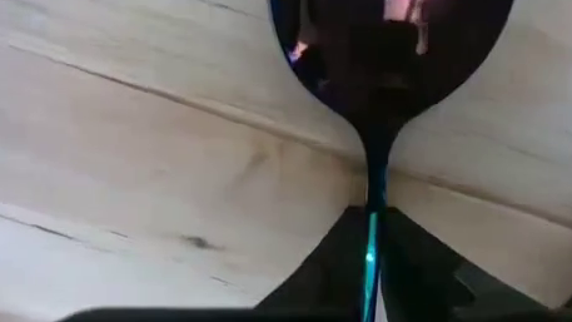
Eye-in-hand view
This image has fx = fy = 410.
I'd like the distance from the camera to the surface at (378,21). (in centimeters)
7.6
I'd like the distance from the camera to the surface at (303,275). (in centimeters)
6.8
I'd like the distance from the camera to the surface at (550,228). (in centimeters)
10.1
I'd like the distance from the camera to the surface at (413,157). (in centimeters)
9.3
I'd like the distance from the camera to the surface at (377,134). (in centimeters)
8.7
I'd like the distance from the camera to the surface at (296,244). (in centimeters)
11.0
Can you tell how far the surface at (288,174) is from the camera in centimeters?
9.9
